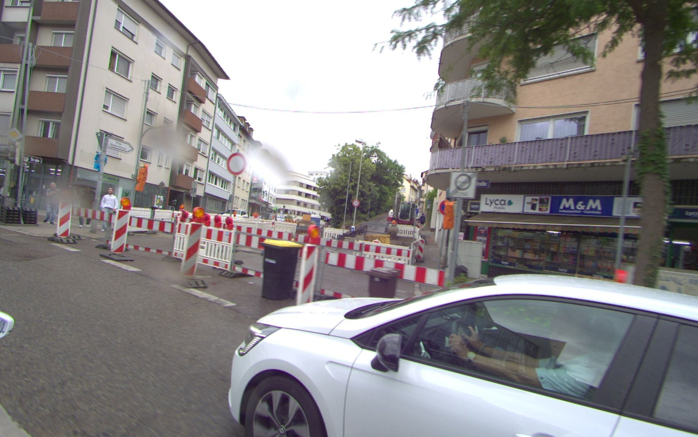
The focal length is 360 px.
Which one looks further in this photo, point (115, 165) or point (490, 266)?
point (115, 165)

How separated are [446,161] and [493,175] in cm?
212

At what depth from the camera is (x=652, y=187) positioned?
5.90m

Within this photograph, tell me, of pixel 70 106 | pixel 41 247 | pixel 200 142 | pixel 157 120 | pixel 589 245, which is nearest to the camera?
pixel 41 247

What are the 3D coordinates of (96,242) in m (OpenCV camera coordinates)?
(-8.21, 0.43, 11.60)

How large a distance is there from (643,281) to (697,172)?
677 cm

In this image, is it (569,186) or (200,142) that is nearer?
(569,186)

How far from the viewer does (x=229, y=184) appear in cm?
5078

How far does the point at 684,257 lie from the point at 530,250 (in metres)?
4.86

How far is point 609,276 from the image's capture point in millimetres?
11889

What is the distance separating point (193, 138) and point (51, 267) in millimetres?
32625

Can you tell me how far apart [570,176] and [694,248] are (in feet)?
23.1

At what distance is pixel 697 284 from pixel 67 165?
30.7 metres

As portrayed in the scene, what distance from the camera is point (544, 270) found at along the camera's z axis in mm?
13322

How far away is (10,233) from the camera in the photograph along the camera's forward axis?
1139cm

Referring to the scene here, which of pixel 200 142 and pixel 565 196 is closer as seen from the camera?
pixel 565 196

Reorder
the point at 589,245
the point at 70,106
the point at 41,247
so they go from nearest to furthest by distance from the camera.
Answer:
the point at 41,247
the point at 589,245
the point at 70,106

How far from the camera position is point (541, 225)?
39.9ft

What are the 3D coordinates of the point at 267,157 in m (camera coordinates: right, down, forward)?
(-18.33, -14.91, 78.57)

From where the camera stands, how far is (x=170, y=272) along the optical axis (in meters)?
7.88

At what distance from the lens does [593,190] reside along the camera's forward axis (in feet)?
40.7

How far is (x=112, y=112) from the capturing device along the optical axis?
2657 cm

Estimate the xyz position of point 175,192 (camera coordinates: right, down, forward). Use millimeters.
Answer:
(-17260, -3352, 35295)
